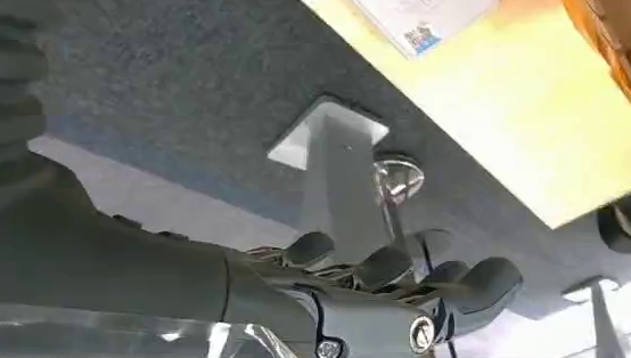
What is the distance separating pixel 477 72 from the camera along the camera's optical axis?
0.42m

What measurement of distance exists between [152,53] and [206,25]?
0.529 ft

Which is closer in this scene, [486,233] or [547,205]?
[547,205]

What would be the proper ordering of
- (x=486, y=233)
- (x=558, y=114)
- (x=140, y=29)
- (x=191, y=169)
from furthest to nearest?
(x=486, y=233), (x=191, y=169), (x=140, y=29), (x=558, y=114)

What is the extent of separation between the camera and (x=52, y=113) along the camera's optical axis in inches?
54.65

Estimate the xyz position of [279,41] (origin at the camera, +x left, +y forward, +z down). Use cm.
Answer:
(8.9, 127.0, -35.3)

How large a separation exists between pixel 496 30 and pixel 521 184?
26.3cm

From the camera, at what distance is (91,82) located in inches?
52.00

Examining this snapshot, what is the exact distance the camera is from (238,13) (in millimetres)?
1194

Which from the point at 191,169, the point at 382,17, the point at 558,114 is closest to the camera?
the point at 382,17

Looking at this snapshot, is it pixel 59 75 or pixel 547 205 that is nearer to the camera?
pixel 547 205

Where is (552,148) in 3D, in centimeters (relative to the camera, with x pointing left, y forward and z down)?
(-27.1, 53.3, -3.4)

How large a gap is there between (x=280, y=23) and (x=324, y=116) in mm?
343

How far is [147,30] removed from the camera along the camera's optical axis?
3.960 ft

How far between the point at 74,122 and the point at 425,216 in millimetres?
1349

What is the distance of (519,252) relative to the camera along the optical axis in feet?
8.44

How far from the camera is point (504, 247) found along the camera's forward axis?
2.49 metres

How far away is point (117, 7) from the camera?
1154 millimetres

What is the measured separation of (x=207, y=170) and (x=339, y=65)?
584mm

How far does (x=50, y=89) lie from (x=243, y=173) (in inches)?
23.84

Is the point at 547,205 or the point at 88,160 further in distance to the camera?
the point at 88,160

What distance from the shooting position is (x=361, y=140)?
1537 millimetres

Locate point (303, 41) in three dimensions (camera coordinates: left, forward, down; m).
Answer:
(0.028, 1.276, -0.357)
